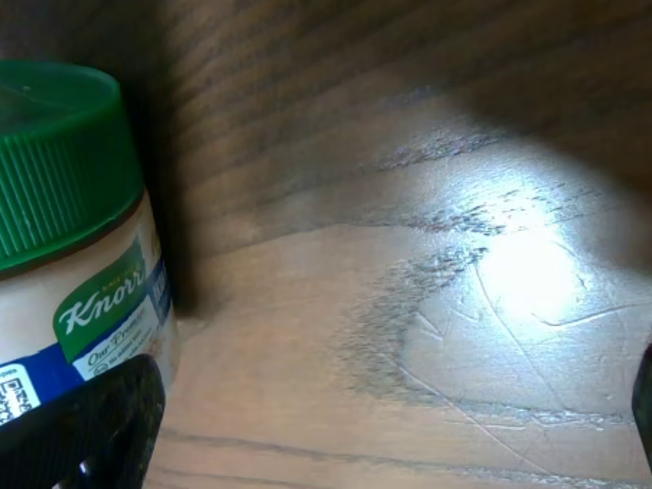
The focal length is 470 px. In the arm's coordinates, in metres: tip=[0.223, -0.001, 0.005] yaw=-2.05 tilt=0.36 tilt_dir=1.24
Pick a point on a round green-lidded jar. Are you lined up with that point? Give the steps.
Round green-lidded jar: pixel (55, 302)
Going straight down, the gripper lands at: (423, 333)
Error right in the picture: about -0.056 m
Error up in the picture: about 0.024 m
Picture right, in the arm's axes = (cos(yaw), sin(yaw)) = (cos(-2.05), sin(-2.05)) = (-0.461, -0.887)
Picture up, in the arm's axes = (-sin(yaw), cos(yaw)) = (0.887, -0.461)
Move = error right * picture right + error up * picture up = -0.056 * (-0.461, -0.887) + 0.024 * (0.887, -0.461) = (0.047, 0.039) m
Target = tip + move = (0.223, -0.001) + (0.047, 0.039) = (0.270, 0.038) m
Distance to move = sqrt(0.047^2 + 0.039^2) = 0.061 m
Lined up (within 0.02 m)? 0.061 >= 0.02, so no
